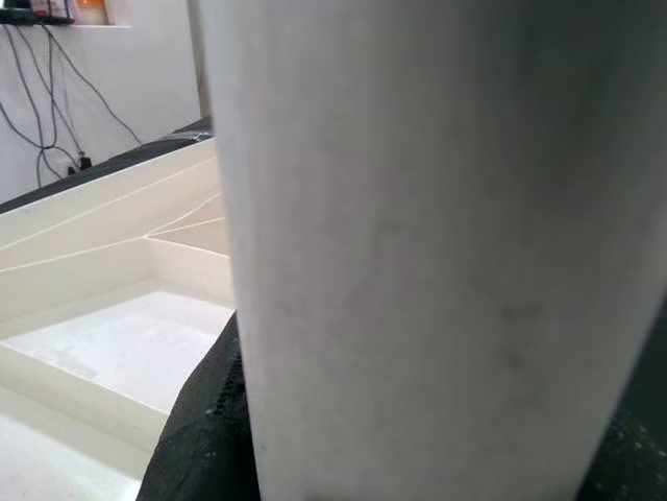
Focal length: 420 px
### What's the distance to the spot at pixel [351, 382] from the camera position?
0.056m

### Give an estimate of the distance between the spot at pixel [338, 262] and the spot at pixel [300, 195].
0.009m

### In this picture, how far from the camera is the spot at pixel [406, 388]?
0.055m

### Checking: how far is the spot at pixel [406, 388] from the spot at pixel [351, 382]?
0.007m

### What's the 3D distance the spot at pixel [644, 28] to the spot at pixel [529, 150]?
0.014m

